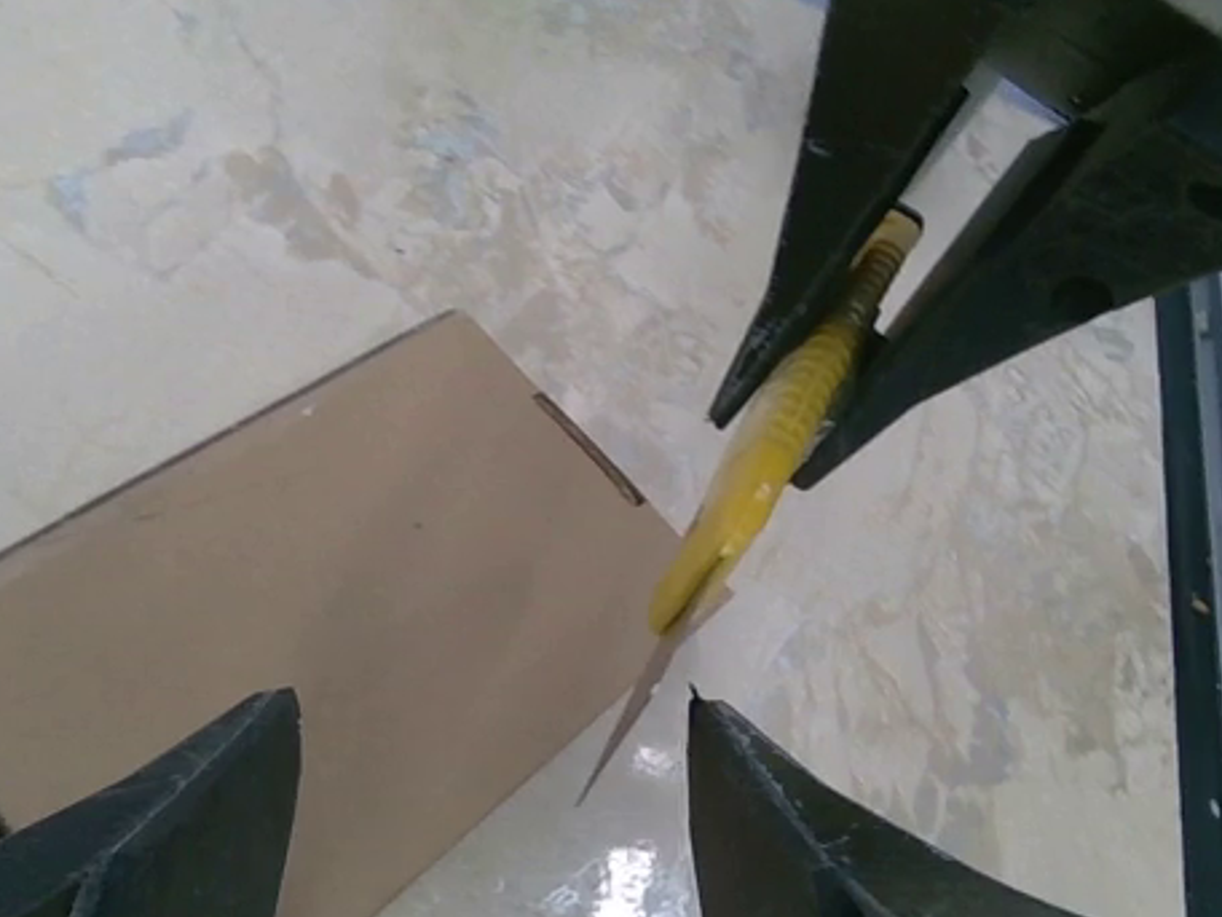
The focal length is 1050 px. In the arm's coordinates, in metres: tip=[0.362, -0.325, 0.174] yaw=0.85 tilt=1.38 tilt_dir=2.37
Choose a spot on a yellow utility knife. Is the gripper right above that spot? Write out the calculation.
Yellow utility knife: pixel (783, 419)
Where the gripper would land: (387, 903)
Offset right in the picture: about 0.041 m
Offset up in the picture: about 0.046 m
Picture right, in the arm's axes = (cos(yaw), sin(yaw)) = (cos(0.85), sin(0.85)) = (0.660, 0.751)
Picture up, in the arm's axes = (-sin(yaw), cos(yaw)) = (-0.751, 0.660)
Move = offset right * picture right + offset up * picture up = 0.041 * (0.660, 0.751) + 0.046 * (-0.751, 0.660) = (-0.007, 0.061) m
New position = tip + move = (0.362, -0.325) + (-0.007, 0.061) = (0.355, -0.264) m
Distance to move = sqrt((-0.007)^2 + 0.061^2) = 0.061 m
Lined up (within 0.02 m)? 0.061 >= 0.02, so no
